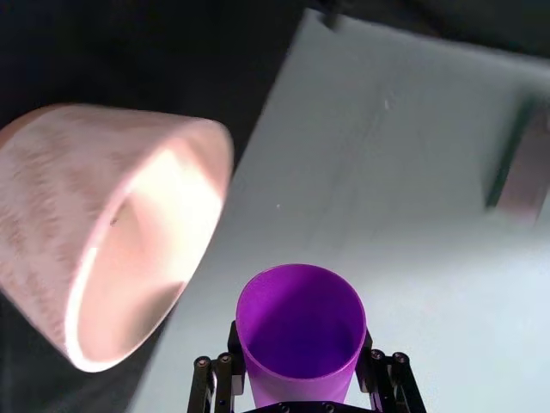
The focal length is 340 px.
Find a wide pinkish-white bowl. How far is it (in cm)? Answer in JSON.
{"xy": [113, 193], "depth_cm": 12.0}
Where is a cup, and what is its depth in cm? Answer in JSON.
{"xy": [301, 316], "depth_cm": 16.6}
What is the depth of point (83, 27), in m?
0.169
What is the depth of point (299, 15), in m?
0.481
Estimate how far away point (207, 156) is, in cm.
21.3
